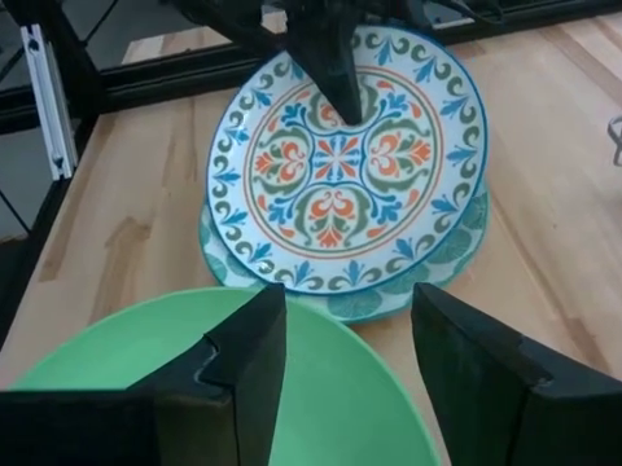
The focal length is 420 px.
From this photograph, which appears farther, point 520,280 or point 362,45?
point 362,45

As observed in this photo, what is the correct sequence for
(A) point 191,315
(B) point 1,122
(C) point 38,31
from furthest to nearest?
(B) point 1,122 → (C) point 38,31 → (A) point 191,315

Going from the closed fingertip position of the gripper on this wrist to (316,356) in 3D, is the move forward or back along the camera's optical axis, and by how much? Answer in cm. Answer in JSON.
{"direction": "forward", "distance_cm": 12.1}

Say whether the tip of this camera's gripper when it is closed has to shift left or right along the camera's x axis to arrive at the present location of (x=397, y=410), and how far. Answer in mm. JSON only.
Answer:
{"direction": "right", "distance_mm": 27}

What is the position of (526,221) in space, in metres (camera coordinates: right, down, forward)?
(0.155, -0.008, 0.297)

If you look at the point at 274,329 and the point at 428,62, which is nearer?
the point at 274,329

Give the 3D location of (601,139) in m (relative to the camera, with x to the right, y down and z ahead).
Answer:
(0.240, -0.078, 0.337)

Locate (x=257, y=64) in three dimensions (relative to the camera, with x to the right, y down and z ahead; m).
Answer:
(-0.061, -0.192, 0.479)

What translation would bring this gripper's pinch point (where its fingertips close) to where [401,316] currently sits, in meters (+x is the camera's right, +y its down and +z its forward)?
(0.044, 0.035, 0.159)

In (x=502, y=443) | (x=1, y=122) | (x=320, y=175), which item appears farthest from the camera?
(x=1, y=122)

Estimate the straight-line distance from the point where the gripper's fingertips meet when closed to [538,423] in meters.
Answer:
0.056

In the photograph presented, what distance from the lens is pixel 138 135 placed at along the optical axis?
1.494ft

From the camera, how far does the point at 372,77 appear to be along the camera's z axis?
0.302 m

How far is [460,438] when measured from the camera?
0.079 meters

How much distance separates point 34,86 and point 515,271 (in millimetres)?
470

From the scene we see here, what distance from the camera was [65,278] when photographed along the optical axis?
33.8 centimetres

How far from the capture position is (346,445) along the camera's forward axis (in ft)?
0.690

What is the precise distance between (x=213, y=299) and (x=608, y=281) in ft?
0.809

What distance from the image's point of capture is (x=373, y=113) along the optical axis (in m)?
0.297

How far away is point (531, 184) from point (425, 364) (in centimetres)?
27.4

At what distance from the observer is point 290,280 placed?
274mm

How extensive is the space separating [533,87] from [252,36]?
0.966ft

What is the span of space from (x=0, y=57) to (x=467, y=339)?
3.738 m

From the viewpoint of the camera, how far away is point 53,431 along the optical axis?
3.5 cm

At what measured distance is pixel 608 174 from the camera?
0.312 m

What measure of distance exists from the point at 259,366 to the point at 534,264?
0.836 feet

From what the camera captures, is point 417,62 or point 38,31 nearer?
point 417,62
